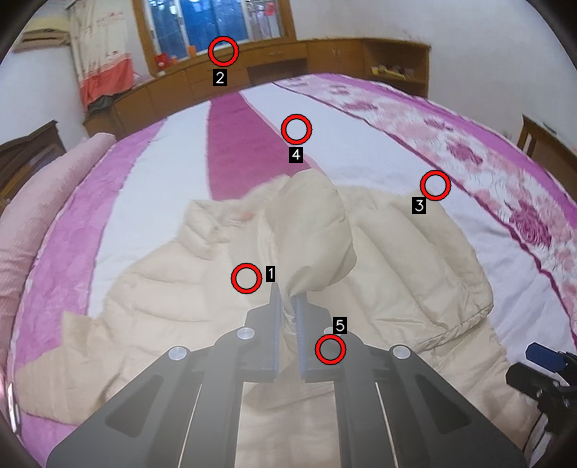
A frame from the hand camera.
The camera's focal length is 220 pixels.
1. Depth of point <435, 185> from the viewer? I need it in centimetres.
29.9 cm
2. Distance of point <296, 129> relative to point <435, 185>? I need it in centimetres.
35.3 cm
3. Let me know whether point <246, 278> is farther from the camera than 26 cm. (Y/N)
N
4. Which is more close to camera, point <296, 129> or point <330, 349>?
point <330, 349>
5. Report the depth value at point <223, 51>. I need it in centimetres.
147.7 cm
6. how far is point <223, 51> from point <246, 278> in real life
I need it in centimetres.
226.1 cm
